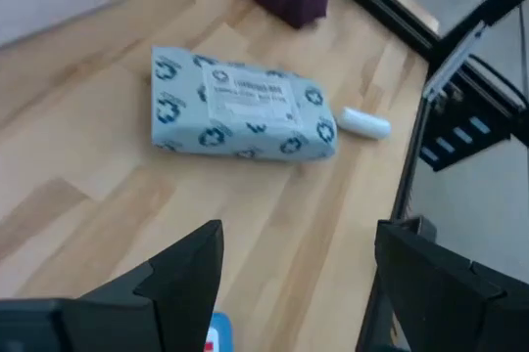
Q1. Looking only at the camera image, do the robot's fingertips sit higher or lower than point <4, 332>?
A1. Higher.

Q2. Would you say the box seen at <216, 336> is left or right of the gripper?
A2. Left.

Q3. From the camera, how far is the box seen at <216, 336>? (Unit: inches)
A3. 9.3 inches.

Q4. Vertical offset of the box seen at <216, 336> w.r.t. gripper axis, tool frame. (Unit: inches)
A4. Down by 5.3 inches.

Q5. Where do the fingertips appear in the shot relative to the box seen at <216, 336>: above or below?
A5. Above.

